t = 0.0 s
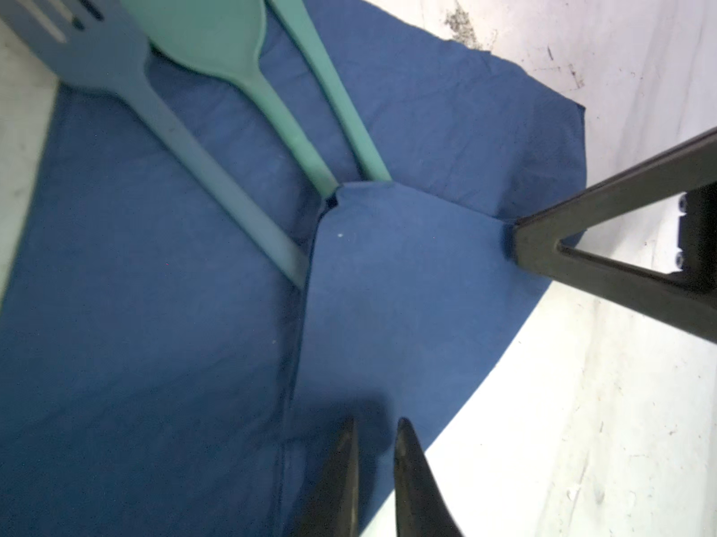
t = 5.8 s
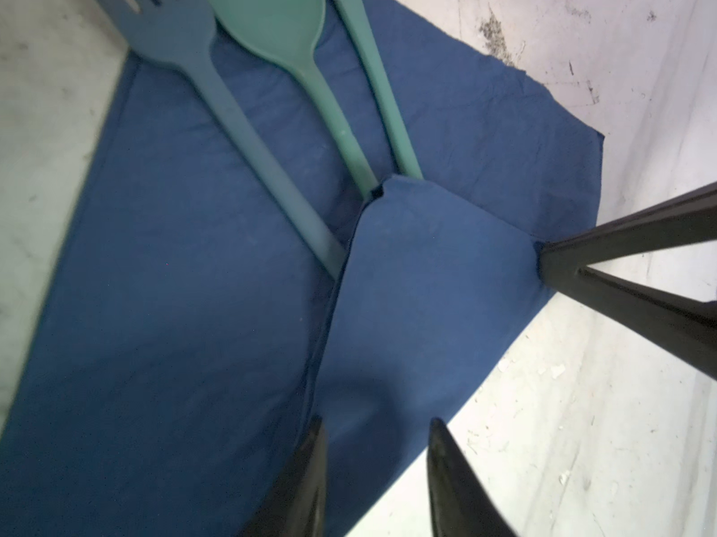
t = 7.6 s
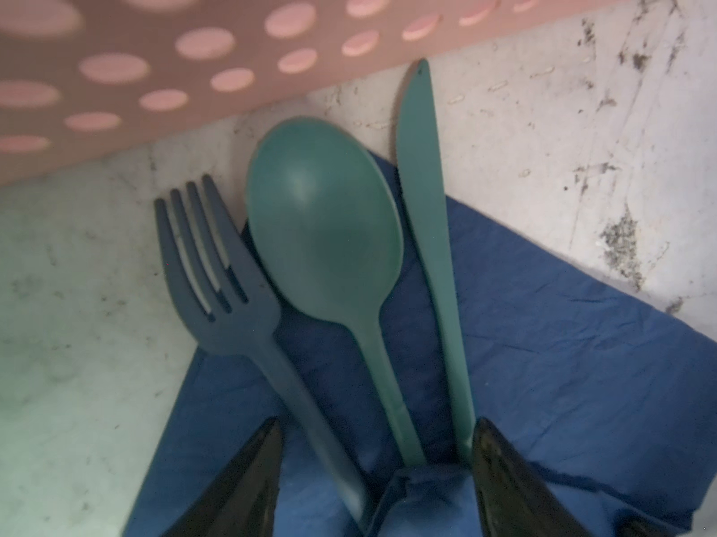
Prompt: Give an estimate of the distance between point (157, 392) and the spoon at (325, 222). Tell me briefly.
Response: It comes to 0.072 m.

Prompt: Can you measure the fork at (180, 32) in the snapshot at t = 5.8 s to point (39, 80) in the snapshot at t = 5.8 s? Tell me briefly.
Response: Roughly 0.037 m in a straight line.

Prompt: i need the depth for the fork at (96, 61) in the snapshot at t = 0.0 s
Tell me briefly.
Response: Depth: 0.078 m.

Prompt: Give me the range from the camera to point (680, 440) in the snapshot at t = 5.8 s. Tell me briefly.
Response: It's 0.176 m away.

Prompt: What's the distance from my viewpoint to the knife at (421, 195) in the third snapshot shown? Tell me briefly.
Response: 0.093 m from the camera.

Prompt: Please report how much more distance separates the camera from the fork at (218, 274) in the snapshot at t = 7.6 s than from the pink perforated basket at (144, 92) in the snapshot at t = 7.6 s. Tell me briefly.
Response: Roughly 0.021 m.

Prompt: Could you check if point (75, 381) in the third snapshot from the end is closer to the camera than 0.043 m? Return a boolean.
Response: false

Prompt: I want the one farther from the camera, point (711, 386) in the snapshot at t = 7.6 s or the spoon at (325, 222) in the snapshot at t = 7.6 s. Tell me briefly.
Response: Point (711, 386) in the snapshot at t = 7.6 s is the farther one.

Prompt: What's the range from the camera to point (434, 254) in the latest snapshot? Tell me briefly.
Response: It's 0.095 m away.

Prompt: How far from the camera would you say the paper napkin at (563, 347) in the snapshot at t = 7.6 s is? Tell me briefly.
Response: About 0.105 m.

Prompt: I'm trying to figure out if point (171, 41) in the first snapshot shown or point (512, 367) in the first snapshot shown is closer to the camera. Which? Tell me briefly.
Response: Point (171, 41) in the first snapshot shown, I think.

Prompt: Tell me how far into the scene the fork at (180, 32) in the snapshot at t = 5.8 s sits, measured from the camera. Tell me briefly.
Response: 0.081 m, roughly.

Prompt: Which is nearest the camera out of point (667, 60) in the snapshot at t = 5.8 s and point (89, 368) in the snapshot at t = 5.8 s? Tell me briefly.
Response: Going with point (89, 368) in the snapshot at t = 5.8 s.

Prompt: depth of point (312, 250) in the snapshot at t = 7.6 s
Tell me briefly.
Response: Maybe 0.084 m.

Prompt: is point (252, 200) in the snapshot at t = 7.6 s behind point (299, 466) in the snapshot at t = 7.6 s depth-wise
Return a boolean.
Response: false

